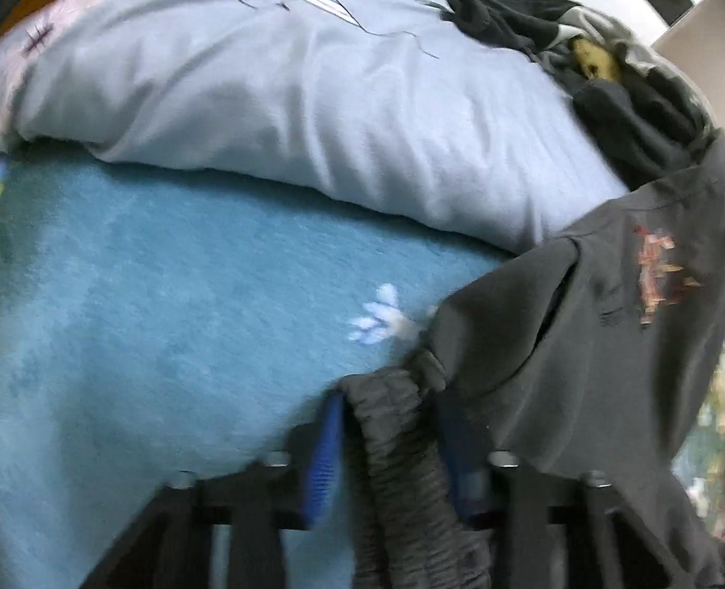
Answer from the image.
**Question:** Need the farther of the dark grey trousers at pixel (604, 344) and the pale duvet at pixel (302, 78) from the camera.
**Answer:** The dark grey trousers

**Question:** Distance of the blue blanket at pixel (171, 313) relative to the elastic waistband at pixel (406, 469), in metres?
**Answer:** 0.100 m

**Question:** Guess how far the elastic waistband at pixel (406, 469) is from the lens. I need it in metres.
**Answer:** 0.095 m

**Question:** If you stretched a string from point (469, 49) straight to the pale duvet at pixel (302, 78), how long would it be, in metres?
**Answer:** 0.158 m

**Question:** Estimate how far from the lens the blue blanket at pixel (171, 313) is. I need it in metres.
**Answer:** 0.105 m

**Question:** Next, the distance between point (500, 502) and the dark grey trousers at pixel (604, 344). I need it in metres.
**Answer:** 0.125 m

